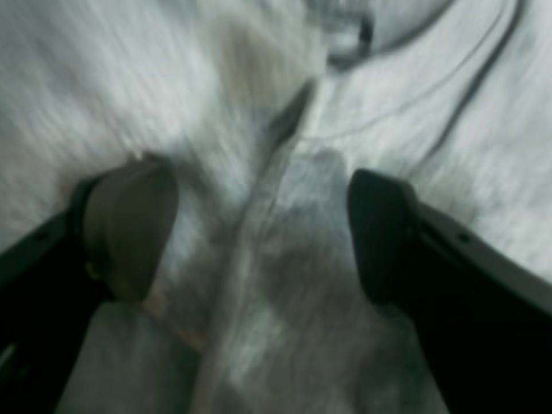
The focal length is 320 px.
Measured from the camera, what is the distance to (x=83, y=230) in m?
0.07

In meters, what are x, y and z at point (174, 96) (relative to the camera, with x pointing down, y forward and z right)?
(-0.045, 0.127, -0.042)

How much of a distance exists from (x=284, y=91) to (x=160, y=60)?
5.3 centimetres

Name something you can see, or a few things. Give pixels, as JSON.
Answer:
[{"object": "grey fabric", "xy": [264, 276]}]

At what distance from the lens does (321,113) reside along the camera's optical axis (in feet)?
0.45

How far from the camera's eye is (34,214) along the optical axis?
10.0cm

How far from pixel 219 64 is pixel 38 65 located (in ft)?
0.24

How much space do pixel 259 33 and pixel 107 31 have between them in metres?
0.06

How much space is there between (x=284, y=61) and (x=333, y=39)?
0.03 meters

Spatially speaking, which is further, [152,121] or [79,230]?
[152,121]

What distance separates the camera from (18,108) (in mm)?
117

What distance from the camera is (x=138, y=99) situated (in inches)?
4.89

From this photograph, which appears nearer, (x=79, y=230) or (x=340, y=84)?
(x=79, y=230)

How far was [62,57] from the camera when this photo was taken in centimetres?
12.1

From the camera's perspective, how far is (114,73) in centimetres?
12.3

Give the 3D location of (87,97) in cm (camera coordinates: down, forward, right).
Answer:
(-4.4, 12.2, -7.7)

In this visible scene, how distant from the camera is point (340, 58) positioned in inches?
5.52

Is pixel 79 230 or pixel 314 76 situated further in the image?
pixel 314 76
